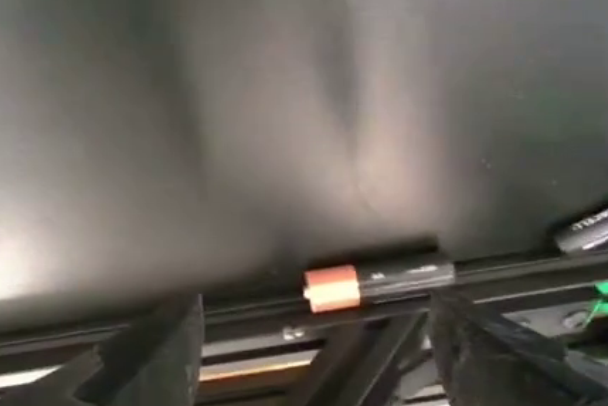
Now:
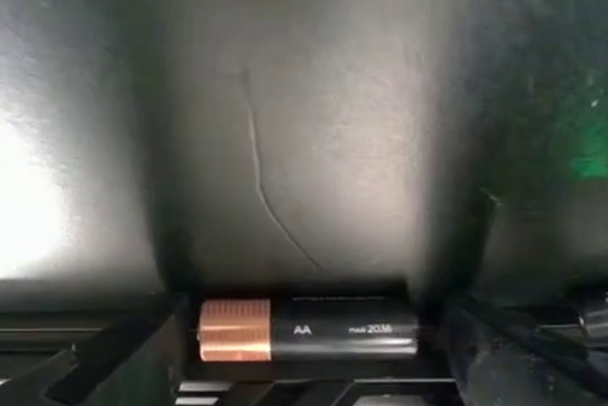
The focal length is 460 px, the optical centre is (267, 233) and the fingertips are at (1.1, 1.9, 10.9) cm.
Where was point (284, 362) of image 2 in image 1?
[368, 305]
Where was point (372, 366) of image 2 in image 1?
[427, 301]
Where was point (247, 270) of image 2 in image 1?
[336, 241]
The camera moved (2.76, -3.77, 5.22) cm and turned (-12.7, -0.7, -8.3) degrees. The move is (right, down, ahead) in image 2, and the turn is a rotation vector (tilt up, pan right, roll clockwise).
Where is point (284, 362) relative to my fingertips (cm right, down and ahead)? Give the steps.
In image 1: (368, 305)
Lens distortion: small
Corrected for the turn = (368, 305) rotated by (12.7, 0.7, 8.3) degrees = (369, 217)
Disparity in y = 217 − 362 = -145 px
Pixels from centre = 217 − 233 = -16 px
Depth = (focal length × move down − pixels from centre × move ahead) / disparity = (460 × (-3.77) − (-16) × 5.22) / (-145) = (-1734.2 − (-83.52)) / (-145) = -1650.68 / (-145) = 11.4 cm
Right of the camera = (x − centre x) × depth / focal length = (284 − 267) × 11.4 / 460 = 0.4 cm
Down from the camera = (y − centre y) × depth / focal length = (362 − 233) × 11.4 / 460 = 3.2 cm
Offset = (right, down, depth) − fingertips = (0.4, 3.2, 11.4) − (1.1, 1.9, 10.9) = (-0.7, 1.3, 0.5) cm
Between the fingers? maybe
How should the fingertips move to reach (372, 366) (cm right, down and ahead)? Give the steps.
In image 1: (427, 301)
Lens distortion: small
Corrected for the turn = (427, 301) rotated by (12.7, 0.7, 8.3) degrees = (427, 221)
Disparity in y = 221 − 366 = -145 px
Pixels from centre = 221 − 233 = -12 px
Depth = (focal length × move down − pixels from centre × move ahead) / disparity = (460 × (-3.77) − (-12) × 5.22) / (-145) = (-1734.2 − (-62.64)) / (-145) = -1671.56 / (-145) = 11.5 cm
Right of the camera = (x − centre x) × depth / focal length = (372 − 267) × 11.5 / 460 = 2.6 cm
Down from the camera = (y − centre y) × depth / focal length = (366 − 233) × 11.5 / 460 = 3.3 cm
Offset = (right, down, depth) − fingertips = (2.6, 3.3, 11.5) − (1.1, 1.9, 10.9) = (1.5, 1.4, 0.6) cm
Between the fingers? maybe
